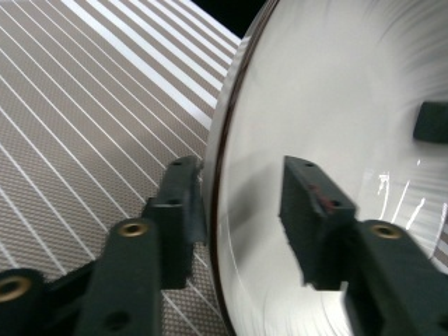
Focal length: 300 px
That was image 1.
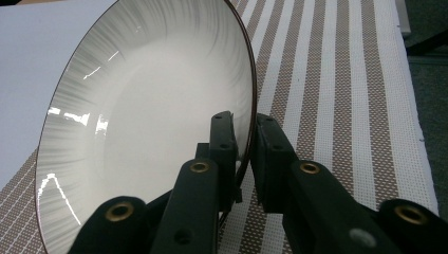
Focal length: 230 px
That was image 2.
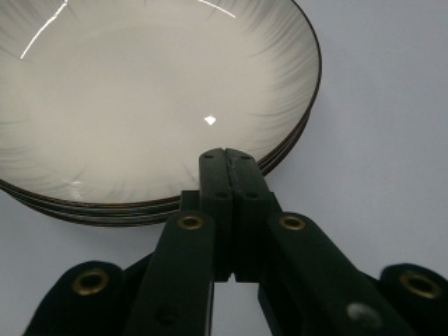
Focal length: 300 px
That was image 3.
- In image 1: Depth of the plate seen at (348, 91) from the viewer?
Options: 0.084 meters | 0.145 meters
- 0.145 meters
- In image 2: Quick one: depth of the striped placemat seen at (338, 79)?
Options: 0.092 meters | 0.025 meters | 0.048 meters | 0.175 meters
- 0.175 meters
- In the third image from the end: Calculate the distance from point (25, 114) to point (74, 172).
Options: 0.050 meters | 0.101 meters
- 0.050 meters
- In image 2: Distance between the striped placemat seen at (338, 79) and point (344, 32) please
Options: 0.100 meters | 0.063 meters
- 0.063 meters
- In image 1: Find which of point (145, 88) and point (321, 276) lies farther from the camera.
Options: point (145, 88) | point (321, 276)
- point (145, 88)
